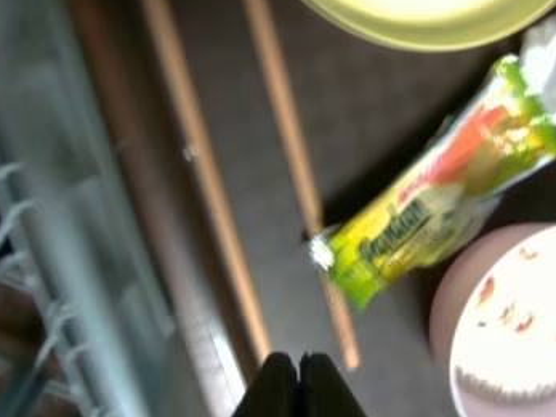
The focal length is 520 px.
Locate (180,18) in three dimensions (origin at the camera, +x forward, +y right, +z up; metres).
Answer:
(0.223, -0.042, 0.082)

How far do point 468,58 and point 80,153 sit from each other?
0.608 ft

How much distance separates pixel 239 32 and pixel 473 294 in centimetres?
15.6

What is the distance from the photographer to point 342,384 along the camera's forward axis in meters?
0.079

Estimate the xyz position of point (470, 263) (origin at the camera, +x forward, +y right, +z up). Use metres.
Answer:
(0.254, 0.094, -0.027)

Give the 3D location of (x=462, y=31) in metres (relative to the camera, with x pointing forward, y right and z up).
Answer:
(0.236, 0.085, 0.082)

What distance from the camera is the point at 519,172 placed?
0.825 ft

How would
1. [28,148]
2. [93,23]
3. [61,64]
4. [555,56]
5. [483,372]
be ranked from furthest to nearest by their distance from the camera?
[483,372], [555,56], [93,23], [61,64], [28,148]

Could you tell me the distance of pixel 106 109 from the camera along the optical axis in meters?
0.224

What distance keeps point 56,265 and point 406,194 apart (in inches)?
6.54

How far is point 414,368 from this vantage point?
0.277 metres

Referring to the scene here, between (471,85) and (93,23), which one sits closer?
(93,23)

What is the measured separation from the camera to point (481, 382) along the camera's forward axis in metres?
0.275

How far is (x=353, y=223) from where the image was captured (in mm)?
250

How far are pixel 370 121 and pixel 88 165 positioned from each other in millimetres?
132

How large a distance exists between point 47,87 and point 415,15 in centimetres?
16.2

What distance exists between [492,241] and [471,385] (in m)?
0.079

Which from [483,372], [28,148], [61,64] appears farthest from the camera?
[483,372]

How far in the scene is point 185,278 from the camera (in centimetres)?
24.5

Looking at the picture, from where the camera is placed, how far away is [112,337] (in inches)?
5.83

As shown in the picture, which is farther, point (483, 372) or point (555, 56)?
point (483, 372)

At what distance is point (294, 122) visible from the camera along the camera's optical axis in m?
0.240
